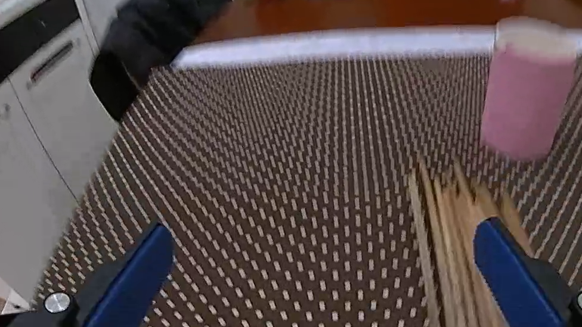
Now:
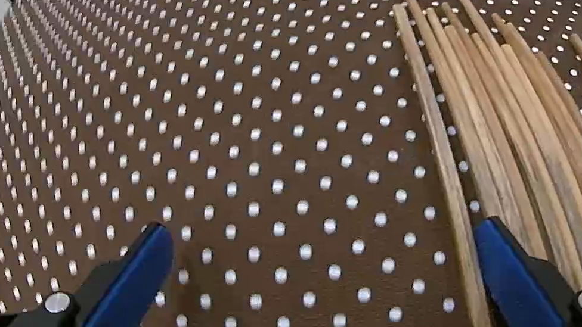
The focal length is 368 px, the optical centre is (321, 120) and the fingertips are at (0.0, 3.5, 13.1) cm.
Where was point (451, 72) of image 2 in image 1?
[440, 231]
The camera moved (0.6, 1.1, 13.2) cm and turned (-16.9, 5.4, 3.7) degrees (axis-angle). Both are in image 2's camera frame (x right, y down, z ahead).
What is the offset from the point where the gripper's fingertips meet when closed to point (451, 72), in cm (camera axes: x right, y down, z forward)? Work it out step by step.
Same point in image 1: (440, 231)
Lens distortion: too large to triangulate
Estimated depth ≈ 15.1 cm
Right of the camera ≈ 5.6 cm
Down from the camera ≈ -2.0 cm
Offset = (right, down, depth) − fingertips = (5.6, -2.0, 15.1) − (0.0, 3.5, 13.1) = (5.6, -5.5, 2.0) cm
If I closed now, would that point be between the fingertips? no
